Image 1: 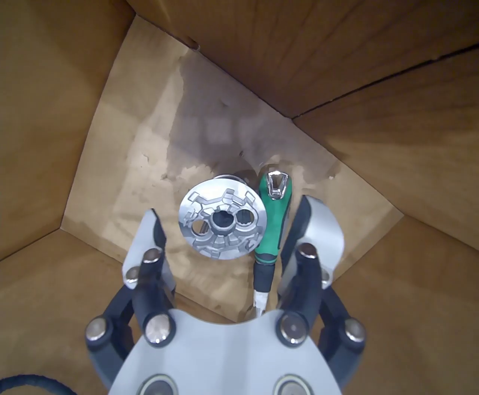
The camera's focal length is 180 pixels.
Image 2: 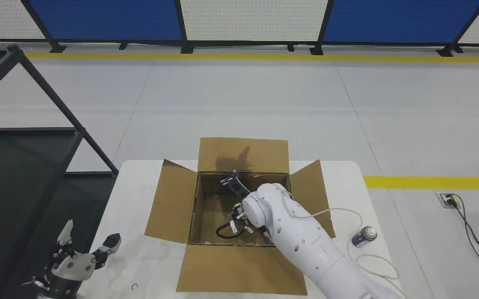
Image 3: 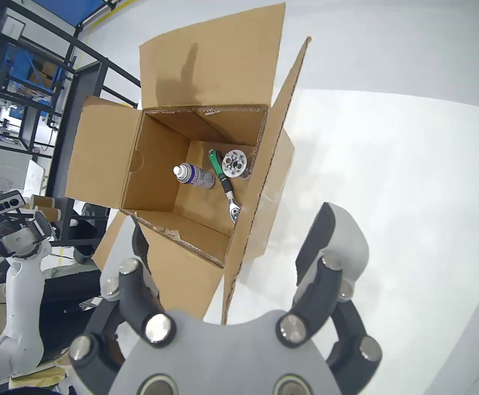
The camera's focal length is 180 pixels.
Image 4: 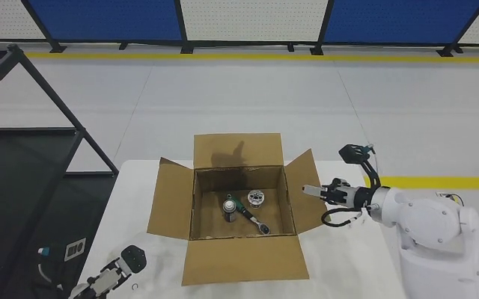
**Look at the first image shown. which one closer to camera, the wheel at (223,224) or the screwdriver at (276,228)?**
Of the two, the wheel at (223,224) and the screwdriver at (276,228), the one nearest the camera is the wheel.

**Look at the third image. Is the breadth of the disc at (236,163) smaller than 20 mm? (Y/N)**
N

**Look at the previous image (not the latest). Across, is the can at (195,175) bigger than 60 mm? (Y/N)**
N

